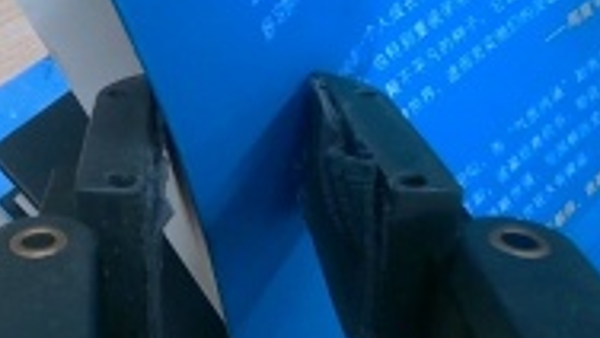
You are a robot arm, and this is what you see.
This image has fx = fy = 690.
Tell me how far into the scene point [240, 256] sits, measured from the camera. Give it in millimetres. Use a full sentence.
Measured from the camera, point [240, 256] is 99 millimetres away.
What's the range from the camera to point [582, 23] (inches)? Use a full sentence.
Relative to the camera, point [582, 23] sits at a depth of 6.4 inches.
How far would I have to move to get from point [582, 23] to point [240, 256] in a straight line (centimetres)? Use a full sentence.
Measured point to point, point [582, 23] and point [240, 256] are 10.4 centimetres apart.
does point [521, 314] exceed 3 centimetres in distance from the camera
Yes.
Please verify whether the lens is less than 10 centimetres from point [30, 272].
Yes.
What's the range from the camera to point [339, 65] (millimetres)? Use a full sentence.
Seen from the camera, point [339, 65] lies at a depth of 101 millimetres.
